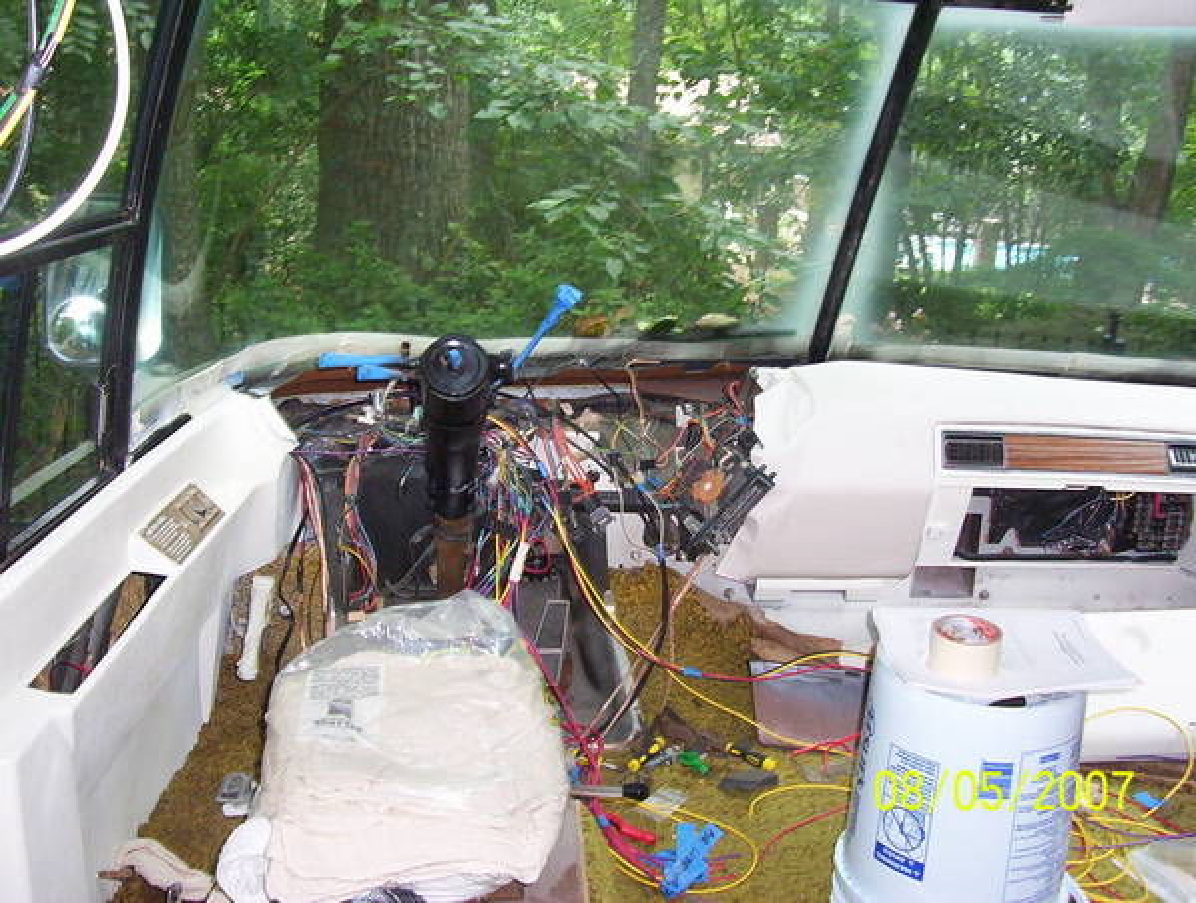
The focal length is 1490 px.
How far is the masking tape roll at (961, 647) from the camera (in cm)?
182.0
